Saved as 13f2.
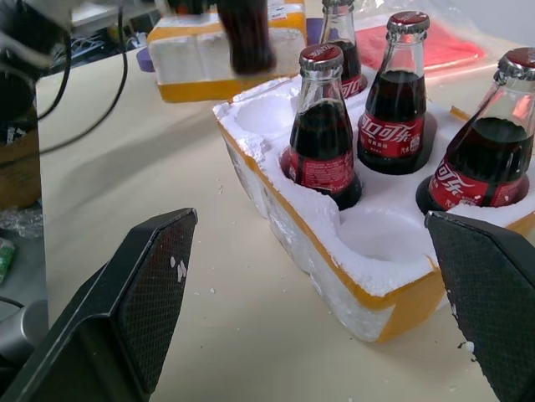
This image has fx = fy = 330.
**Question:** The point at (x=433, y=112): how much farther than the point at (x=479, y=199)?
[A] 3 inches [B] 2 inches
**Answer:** [A]

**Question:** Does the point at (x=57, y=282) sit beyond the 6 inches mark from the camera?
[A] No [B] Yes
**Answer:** [B]

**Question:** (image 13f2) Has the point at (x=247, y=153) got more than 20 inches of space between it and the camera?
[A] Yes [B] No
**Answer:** [B]

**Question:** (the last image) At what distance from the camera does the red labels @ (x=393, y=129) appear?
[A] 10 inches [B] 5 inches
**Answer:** [A]

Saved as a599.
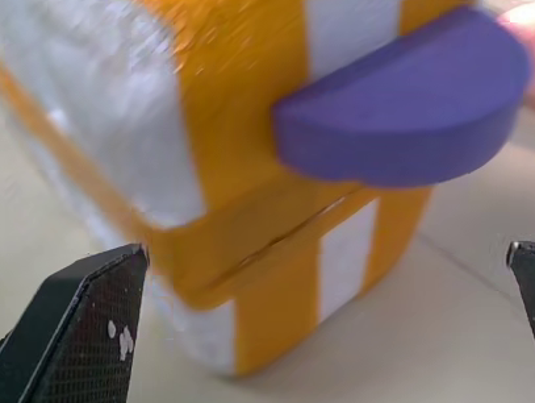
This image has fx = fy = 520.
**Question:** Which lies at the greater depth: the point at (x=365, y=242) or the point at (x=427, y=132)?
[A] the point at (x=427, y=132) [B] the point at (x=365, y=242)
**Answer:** [B]

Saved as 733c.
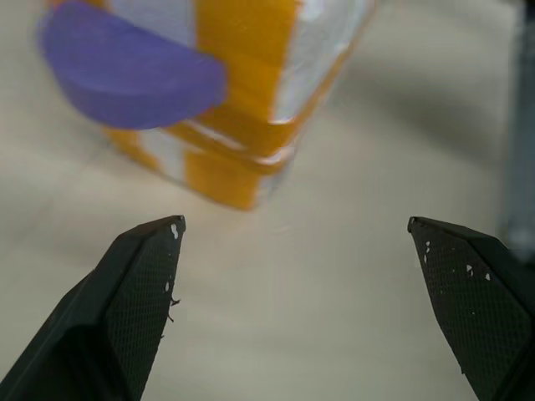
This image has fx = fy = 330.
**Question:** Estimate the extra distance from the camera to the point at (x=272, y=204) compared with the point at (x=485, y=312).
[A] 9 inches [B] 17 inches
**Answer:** [A]

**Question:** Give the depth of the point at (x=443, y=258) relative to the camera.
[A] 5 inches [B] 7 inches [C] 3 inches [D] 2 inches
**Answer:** [C]

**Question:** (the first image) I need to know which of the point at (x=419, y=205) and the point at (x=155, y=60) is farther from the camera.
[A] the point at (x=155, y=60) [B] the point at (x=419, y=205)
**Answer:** [A]

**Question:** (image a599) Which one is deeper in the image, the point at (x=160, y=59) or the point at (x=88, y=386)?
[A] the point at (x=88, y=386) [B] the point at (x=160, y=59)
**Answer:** [B]

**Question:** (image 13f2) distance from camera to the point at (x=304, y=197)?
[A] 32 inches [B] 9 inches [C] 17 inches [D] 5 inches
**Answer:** [B]

